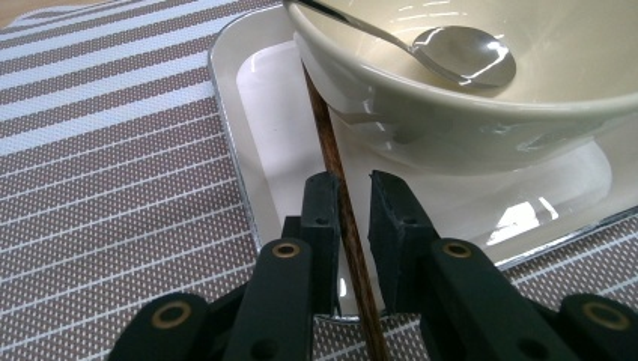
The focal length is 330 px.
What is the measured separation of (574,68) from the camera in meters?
0.121

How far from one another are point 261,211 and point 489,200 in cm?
8.9

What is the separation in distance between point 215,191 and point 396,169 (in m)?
0.075

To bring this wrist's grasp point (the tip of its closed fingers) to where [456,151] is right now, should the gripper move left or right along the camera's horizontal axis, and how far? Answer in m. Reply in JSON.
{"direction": "right", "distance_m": 0.027}

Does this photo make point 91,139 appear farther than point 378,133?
Yes

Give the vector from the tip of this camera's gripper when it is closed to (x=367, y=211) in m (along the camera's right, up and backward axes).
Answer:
(0.008, -0.004, -0.008)

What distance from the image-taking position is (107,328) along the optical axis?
4.46 inches

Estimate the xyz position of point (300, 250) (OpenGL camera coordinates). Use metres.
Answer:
(-0.004, -0.015, -0.069)

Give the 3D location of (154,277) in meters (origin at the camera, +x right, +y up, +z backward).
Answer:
(-0.062, -0.036, -0.121)

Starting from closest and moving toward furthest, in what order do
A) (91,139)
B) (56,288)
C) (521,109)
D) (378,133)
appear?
1. (521,109)
2. (378,133)
3. (56,288)
4. (91,139)

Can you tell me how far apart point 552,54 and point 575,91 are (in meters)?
0.023

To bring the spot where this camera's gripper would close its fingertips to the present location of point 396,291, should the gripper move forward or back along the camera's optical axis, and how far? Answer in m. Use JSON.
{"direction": "back", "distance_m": 0.037}

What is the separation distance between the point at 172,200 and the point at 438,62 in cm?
12.7

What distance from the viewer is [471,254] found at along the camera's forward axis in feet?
0.222

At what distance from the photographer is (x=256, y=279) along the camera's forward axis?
2.41 inches

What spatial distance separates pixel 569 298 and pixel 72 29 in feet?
0.853

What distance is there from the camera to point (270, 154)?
14.2cm

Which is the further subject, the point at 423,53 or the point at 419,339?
the point at 423,53

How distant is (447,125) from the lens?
0.250 ft

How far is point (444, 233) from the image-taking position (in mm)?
121

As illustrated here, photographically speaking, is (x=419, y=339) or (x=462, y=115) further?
(x=419, y=339)

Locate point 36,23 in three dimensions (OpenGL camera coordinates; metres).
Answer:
(-0.183, 0.101, -0.209)

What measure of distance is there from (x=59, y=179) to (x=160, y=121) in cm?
5.0

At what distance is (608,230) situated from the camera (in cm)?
11.9

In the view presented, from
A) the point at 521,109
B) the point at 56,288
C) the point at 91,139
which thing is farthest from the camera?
the point at 91,139

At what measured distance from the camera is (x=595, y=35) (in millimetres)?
115

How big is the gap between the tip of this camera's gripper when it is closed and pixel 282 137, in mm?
49
